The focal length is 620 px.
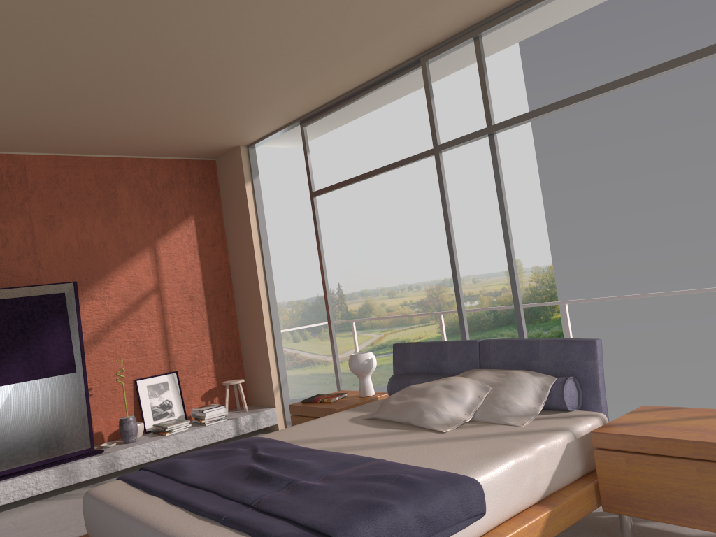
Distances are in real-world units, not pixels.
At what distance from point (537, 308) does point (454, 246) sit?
20006 mm

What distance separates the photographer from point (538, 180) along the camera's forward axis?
2393 cm

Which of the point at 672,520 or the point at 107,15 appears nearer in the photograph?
the point at 672,520

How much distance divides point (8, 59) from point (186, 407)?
3947 mm

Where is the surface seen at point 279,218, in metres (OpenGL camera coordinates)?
(-3.01, 1.92, -23.76)

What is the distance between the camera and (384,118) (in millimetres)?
23945

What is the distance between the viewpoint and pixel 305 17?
392cm

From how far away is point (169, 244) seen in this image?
6.76 meters

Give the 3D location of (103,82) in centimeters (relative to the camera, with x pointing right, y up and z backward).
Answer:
(-185, 135, -451)

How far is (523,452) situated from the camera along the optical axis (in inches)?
112

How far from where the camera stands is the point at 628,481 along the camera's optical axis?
2878 millimetres

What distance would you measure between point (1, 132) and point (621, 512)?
5.39m

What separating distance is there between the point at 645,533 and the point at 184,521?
2225 millimetres

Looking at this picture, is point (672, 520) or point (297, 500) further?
point (672, 520)

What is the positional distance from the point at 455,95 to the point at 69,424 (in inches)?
834

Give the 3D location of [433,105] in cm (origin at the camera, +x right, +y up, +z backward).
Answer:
(59, 126, -481)

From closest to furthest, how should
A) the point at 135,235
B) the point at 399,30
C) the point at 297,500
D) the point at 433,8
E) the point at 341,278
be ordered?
the point at 297,500
the point at 433,8
the point at 399,30
the point at 135,235
the point at 341,278

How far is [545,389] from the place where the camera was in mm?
3473

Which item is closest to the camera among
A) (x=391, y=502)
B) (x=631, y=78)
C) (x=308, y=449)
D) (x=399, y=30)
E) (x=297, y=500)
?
(x=391, y=502)

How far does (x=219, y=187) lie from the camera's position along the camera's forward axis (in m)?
7.24

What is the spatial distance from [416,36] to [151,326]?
402 cm

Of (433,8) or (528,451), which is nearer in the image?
(528,451)

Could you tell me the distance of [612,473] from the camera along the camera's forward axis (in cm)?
294
